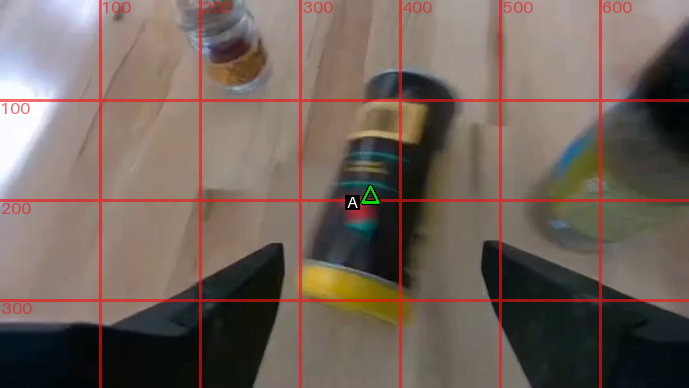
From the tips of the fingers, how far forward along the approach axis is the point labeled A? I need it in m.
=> Approximately 0.039m.
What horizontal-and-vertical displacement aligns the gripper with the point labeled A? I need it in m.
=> 0.000m to the left / 0.007m up.
